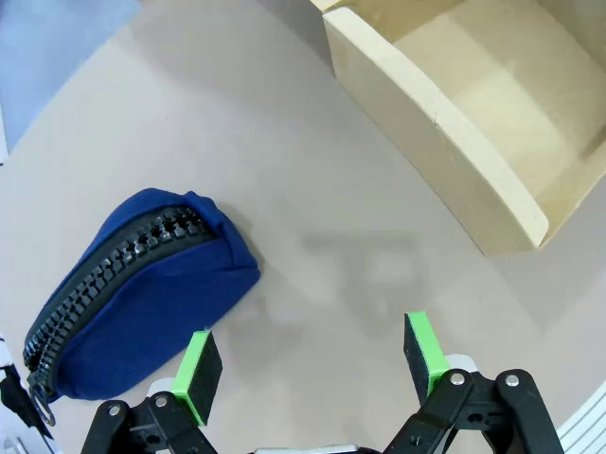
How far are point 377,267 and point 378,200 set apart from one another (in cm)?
4.9

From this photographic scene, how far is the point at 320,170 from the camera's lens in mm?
262

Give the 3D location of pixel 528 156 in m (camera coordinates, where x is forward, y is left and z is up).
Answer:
(0.234, -0.184, 0.062)

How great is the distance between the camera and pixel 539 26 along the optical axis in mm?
241

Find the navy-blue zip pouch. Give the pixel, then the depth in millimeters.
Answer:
(142,312), 193 millimeters

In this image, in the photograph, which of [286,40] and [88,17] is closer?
[286,40]

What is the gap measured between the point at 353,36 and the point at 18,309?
1.465ft

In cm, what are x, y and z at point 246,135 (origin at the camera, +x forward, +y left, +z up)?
(27.5, 4.7, 8.0)

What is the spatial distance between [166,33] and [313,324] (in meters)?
0.33

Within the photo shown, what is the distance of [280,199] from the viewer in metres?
0.26

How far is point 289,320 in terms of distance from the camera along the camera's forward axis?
0.829ft

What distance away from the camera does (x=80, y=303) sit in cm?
17.2

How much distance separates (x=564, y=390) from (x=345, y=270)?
223 millimetres

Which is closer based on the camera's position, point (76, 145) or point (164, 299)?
point (164, 299)

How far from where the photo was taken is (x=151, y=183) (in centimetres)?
28.5

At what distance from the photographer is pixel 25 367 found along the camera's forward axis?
0.29 m

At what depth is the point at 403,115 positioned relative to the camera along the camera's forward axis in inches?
7.92

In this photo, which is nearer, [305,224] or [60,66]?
[305,224]
